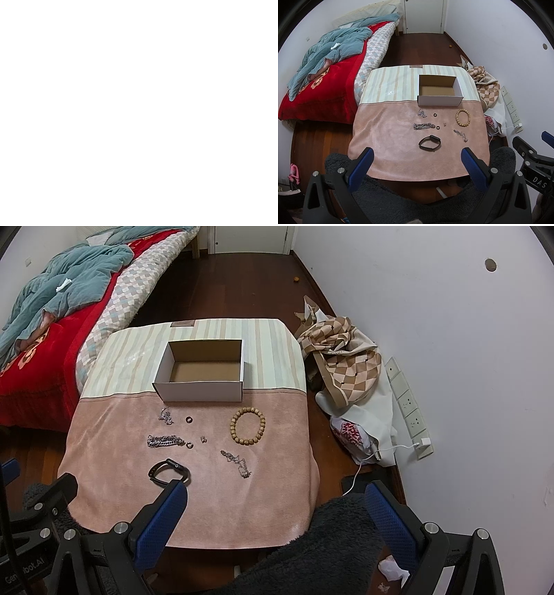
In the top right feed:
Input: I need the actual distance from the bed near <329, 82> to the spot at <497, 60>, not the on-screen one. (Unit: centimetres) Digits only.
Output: 138.6
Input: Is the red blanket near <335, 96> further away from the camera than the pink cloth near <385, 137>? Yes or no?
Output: Yes
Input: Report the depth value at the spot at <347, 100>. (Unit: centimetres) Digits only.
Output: 49.4
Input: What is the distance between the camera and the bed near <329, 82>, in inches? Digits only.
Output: 17.9
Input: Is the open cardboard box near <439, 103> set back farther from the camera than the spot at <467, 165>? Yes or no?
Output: Yes
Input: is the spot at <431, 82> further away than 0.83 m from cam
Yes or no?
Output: No
